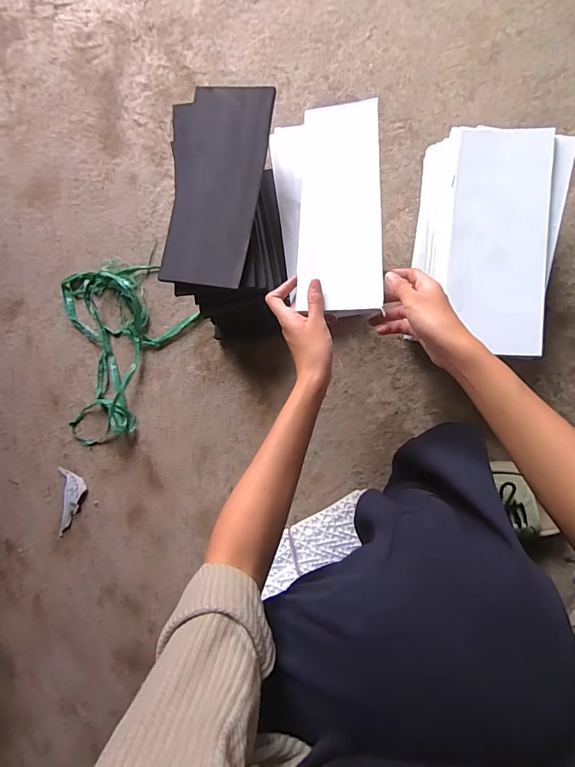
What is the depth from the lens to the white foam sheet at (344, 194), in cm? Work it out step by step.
Edge pixels: (340, 105), (339, 313)
Real size parallel to the image plane ≈ 25.4 cm
Size in the image = √((340 − 339)² + (313 − 105)²) = 208 px
Focal length ≈ 390 px
Depth = focal length × real size ÷ size in the image = 390 × 25.4 ÷ 208 = 47.6 cm
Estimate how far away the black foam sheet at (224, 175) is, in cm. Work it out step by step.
Edge pixels: (226, 86), (199, 286)
Real size parallel to the image plane ≈ 27.7 cm
Size in the image = √((226 − 199)² + (286 − 86)²) = 202 px
Depth = focal length × real size ÷ size in the image = 390 × 27.7 ÷ 202 = 53.5 cm
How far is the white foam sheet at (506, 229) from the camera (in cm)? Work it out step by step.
Edge pixels: (508, 129), (495, 354)
Real size parallel to the image plane ≈ 28.2 cm
Size in the image = √((508 − 495)² + (354 − 129)²) = 225 px
Depth = focal length × real size ÷ size in the image = 390 × 28.2 ÷ 225 = 48.9 cm
